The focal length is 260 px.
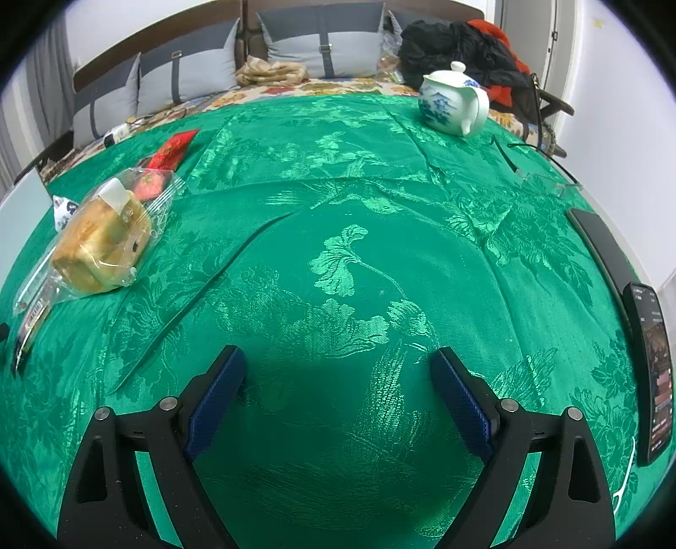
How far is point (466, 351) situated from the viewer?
0.116 m

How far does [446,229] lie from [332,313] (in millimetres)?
102

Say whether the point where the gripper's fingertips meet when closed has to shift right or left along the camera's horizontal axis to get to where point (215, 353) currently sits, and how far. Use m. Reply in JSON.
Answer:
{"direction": "left", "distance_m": 0.061}

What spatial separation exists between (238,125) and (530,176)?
0.403 metres

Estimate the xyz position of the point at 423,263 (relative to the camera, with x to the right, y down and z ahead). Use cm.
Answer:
(5.3, -1.0, 15.0)

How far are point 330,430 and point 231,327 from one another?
71mm

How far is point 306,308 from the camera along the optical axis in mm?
133

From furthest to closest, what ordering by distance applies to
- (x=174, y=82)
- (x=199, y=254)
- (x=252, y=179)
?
(x=174, y=82)
(x=252, y=179)
(x=199, y=254)

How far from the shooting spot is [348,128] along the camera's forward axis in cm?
28.6

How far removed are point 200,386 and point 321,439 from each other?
2.12 inches

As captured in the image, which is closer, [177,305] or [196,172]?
[177,305]

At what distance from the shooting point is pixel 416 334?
12.3 centimetres

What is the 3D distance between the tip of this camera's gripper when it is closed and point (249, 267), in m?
0.072

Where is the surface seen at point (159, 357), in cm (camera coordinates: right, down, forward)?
(-9.5, 4.2, 11.4)

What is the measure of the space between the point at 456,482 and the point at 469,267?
0.123 m

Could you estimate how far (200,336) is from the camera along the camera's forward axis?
0.403ft

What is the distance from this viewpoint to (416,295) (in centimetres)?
13.7

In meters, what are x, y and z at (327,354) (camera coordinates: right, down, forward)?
(-0.004, 0.035, 0.119)

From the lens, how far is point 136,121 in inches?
29.42

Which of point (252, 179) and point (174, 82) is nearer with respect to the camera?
point (252, 179)

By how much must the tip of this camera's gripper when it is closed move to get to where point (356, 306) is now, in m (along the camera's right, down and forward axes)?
(0.010, -0.023, 0.005)

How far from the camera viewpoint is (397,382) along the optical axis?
0.109 meters

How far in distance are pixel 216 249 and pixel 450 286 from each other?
0.483ft

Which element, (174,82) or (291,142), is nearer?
(291,142)

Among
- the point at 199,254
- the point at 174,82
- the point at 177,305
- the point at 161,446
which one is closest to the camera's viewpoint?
the point at 161,446

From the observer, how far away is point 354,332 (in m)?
0.125

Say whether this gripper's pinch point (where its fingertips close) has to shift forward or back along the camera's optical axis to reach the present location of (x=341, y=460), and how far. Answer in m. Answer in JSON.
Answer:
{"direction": "back", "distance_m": 0.040}
